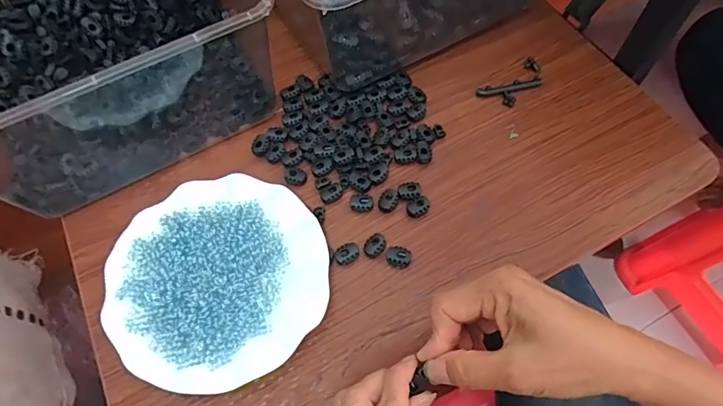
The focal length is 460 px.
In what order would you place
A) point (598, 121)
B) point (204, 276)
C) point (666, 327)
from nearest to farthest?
point (204, 276), point (598, 121), point (666, 327)

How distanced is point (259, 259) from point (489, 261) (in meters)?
0.201

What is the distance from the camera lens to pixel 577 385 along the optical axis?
0.835 feet

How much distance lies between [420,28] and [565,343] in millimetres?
343

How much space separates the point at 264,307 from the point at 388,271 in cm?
11.1

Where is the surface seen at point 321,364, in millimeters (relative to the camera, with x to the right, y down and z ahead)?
(-33, 133, 375)

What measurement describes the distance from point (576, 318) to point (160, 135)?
1.319 ft

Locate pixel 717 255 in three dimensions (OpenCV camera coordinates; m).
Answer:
(0.552, 0.082, 0.709)

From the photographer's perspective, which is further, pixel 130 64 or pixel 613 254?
pixel 613 254

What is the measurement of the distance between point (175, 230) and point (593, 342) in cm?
33.3

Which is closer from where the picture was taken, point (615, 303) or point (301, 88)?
point (301, 88)

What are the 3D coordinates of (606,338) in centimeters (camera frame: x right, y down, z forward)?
(13.9, 7.7, 25.9)

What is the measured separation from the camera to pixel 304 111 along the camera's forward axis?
1.562 feet

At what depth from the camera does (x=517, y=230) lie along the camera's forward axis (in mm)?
409

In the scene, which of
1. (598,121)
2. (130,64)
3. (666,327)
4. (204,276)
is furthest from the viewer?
(666,327)

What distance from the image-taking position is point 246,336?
37.0 centimetres

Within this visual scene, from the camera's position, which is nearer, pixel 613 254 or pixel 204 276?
pixel 204 276

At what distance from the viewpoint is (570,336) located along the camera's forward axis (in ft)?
0.851

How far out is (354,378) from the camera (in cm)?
37.0

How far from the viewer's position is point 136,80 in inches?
18.59

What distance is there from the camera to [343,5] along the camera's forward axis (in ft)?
1.174

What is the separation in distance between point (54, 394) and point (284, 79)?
422mm

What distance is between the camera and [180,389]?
342 millimetres
